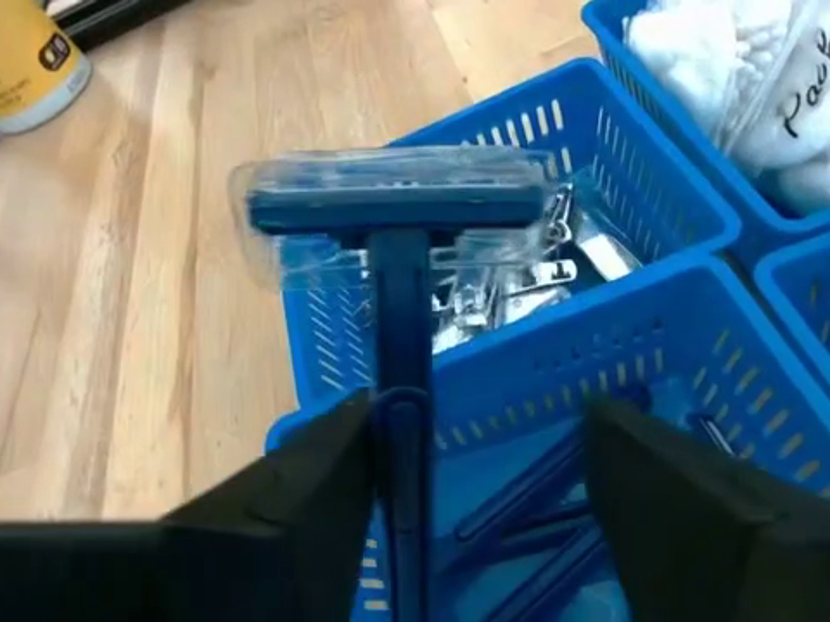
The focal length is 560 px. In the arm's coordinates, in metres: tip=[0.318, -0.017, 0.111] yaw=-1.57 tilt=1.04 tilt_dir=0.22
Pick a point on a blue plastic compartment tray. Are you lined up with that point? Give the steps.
Blue plastic compartment tray: at (773, 230)
Where the gripper would land, going straight down: (474, 408)
Error right in the picture ≈ 0.083 m
Error up in the picture ≈ 0.068 m
Picture right, in the arm's axes = (cos(yaw), sin(yaw)) = (cos(-1.57), sin(-1.57)) = (0.001, -1.000)
Picture up, in the arm's axes = (-sin(yaw), cos(yaw)) = (1.000, 0.001)
Move = error right × picture right + error up × picture up = 0.083 × (0.001, -1.000) + 0.068 × (1.000, 0.001) = (0.068, -0.083) m
Target = tip + move = (0.318, -0.017) + (0.068, -0.083) = (0.386, -0.100) m
Length of the move = √(0.068² + (-0.083)²) = 0.107 m
Lined up (within 0.02 m)? 0.107 ≥ 0.02, so no
